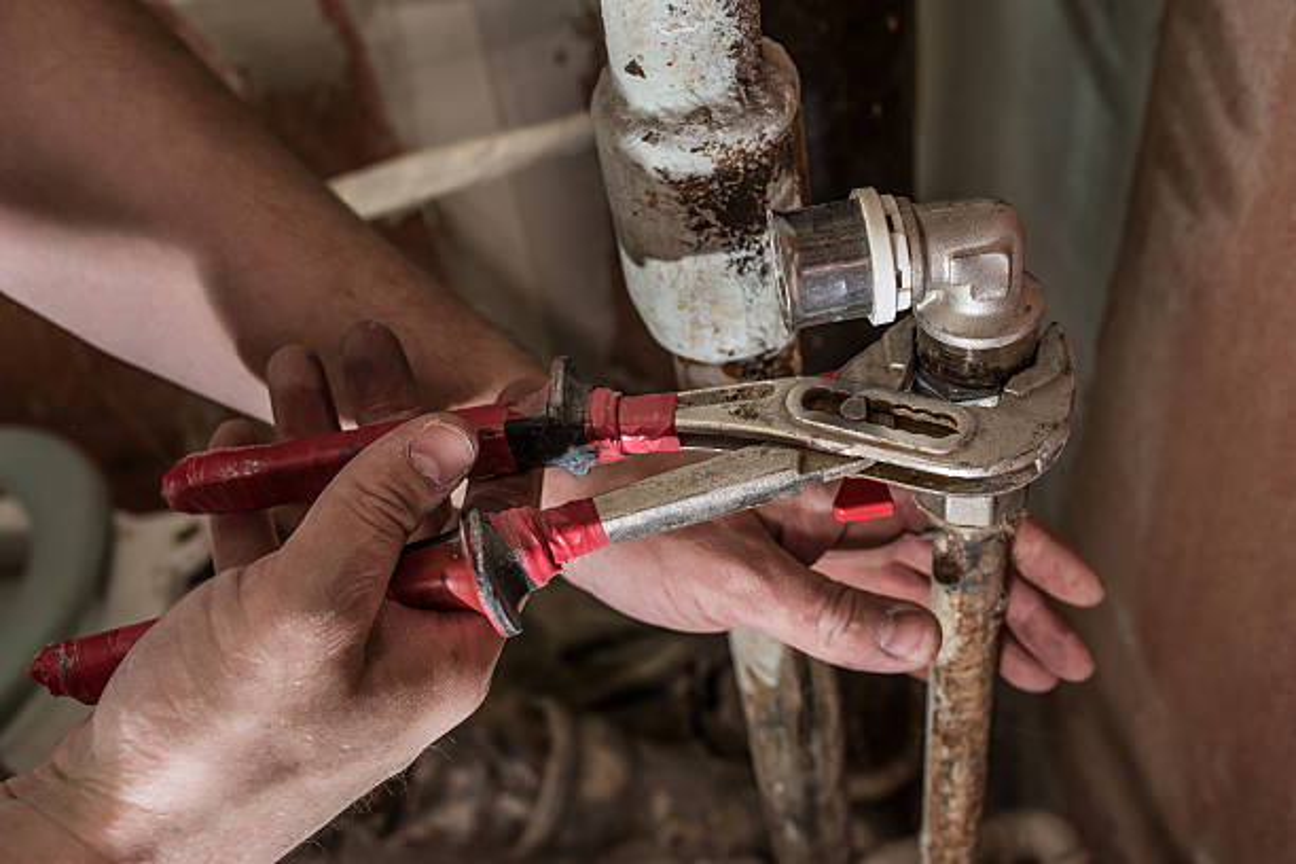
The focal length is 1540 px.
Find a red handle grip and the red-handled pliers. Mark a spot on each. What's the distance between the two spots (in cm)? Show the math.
Red handle grip: at (109, 649), depth ≈ 35.5 cm
Red-handled pliers: at (577, 437), depth ≈ 37.4 cm
Gap in the image plane ≈ 11.8 cm
Depth gap = 37.4 - 35.5 = 1.9 cm
Straight-line distance = sqrt(gap in the image plane^2 + depth gap^2) = sqrt(11.8^2 + 1.9^2) = 12.0 cm
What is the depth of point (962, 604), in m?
0.404
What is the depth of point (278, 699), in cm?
32.8
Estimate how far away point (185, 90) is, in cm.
48.7
